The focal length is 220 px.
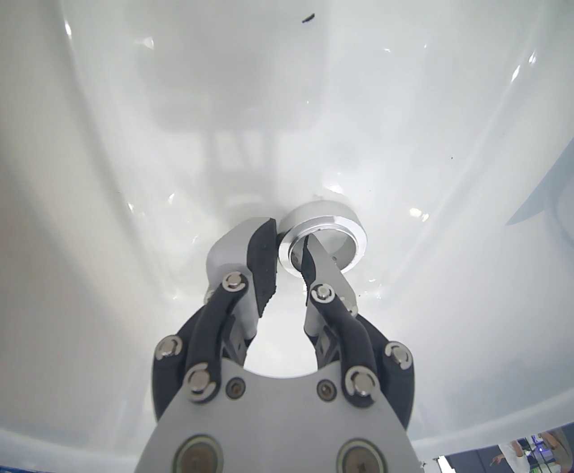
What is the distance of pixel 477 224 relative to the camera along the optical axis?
0.13 metres

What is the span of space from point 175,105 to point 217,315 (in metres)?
0.08

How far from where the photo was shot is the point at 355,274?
0.484 ft

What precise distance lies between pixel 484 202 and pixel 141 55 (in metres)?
0.17

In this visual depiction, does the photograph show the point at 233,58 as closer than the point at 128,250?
Yes

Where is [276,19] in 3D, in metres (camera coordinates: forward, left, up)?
(0.063, 0.001, 0.069)

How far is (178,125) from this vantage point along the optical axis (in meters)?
0.08

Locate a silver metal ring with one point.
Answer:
[322,224]

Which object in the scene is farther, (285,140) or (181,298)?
(181,298)

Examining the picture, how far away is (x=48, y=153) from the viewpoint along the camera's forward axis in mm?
84

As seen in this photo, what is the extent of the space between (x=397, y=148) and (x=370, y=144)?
1.3cm

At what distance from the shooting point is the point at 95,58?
0.215ft

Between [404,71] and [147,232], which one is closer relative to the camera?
[404,71]

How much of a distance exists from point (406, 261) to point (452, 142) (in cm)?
7.8

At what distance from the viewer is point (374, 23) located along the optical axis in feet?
0.21

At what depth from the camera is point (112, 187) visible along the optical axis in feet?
0.32

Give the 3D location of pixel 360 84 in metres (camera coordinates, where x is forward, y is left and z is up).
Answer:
(0.076, -0.030, 0.057)

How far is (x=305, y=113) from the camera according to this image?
81 mm
